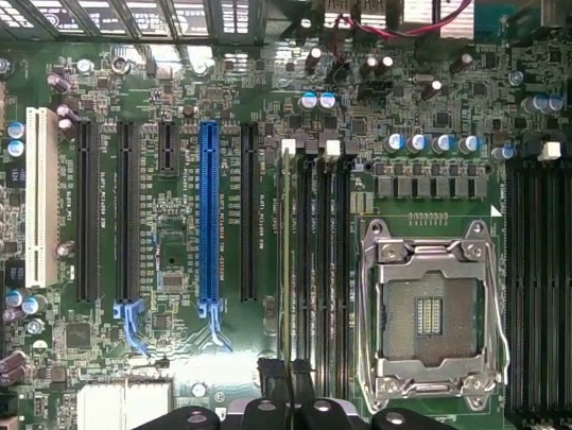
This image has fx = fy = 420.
Distance of the processor socket at pixel x=435, y=313 from the lens? No need to be exact.
Answer: 0.23 meters
From where this photo was taken, how far away is the spot at pixel x=128, y=81? No need to be exact.
Answer: 0.21 meters
distance the processor socket at pixel x=435, y=313 and the spot at pixel x=67, y=143
No need to be exact.
Answer: 0.21 meters
Please tell me the depth of the spot at pixel x=473, y=250 as seen from the camera. No need to be exact.
Answer: 0.23 meters
What distance separates the spot at pixel x=399, y=344 from the camera? No need to be exact.
Answer: 0.22 meters
how far apart the spot at pixel x=177, y=333 and the spot at pixel x=449, y=62
No need to be exact.
Answer: 0.21 meters
Estimate depth: the spot at pixel x=177, y=333. No need to be exact.
Answer: 0.21 meters
